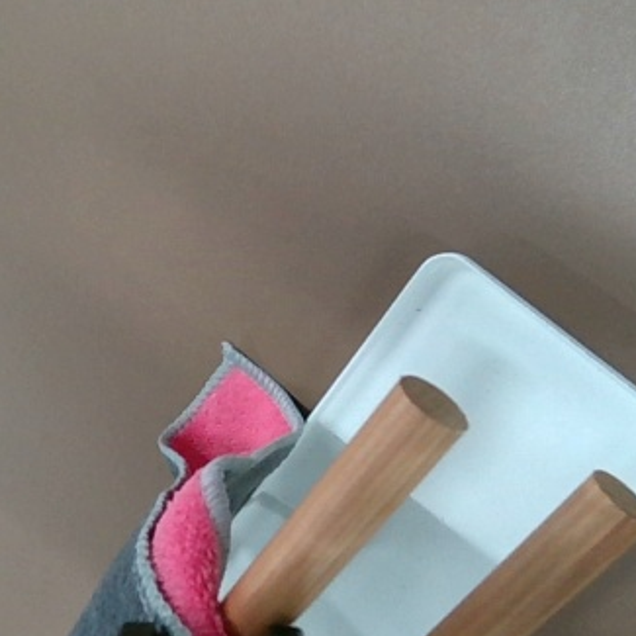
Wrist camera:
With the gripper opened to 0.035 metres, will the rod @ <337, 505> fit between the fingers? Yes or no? Yes
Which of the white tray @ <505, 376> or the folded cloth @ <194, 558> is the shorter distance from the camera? The folded cloth is closer.
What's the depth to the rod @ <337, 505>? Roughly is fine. Looks like 0.15 metres.
